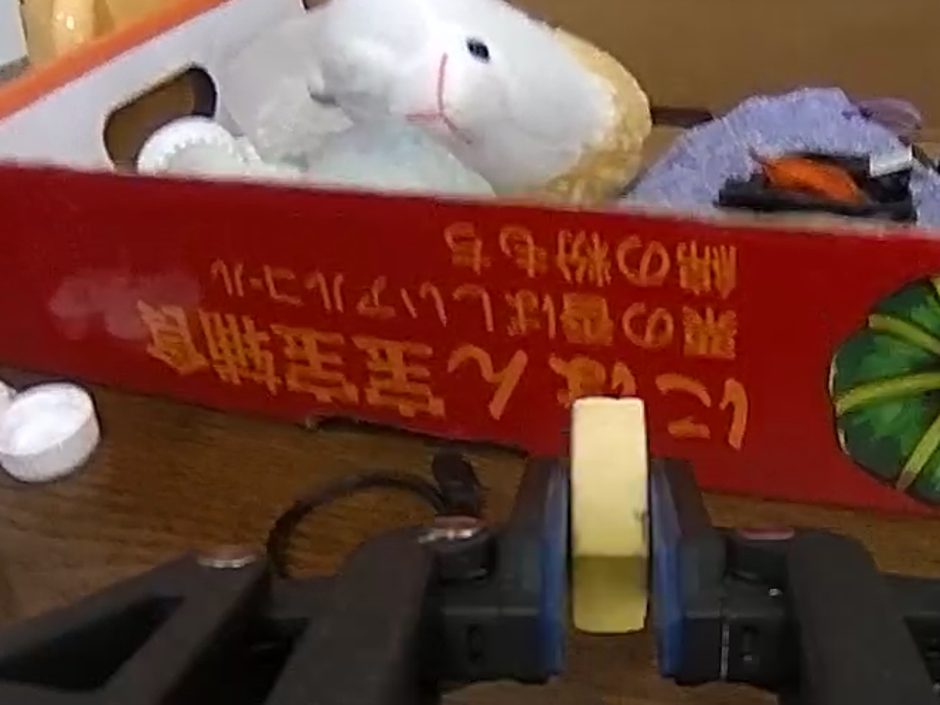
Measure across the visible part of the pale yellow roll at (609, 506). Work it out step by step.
True size: about 2.8 cm
Edges: (609, 398), (609, 633)
Size in the image = 633 - 398 = 235 px
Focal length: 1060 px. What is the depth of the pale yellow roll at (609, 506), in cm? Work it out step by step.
Distance from the camera = focal length * true size / size in the image = 1060 * 2.8 / 235 = 12.6 cm
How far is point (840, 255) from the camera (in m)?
0.189
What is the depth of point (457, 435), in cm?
23.9
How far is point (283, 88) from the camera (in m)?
0.339
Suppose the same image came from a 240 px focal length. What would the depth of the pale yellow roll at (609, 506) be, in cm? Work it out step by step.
Distance from the camera = focal length * true size / size in the image = 240 * 2.8 / 235 = 2.9 cm
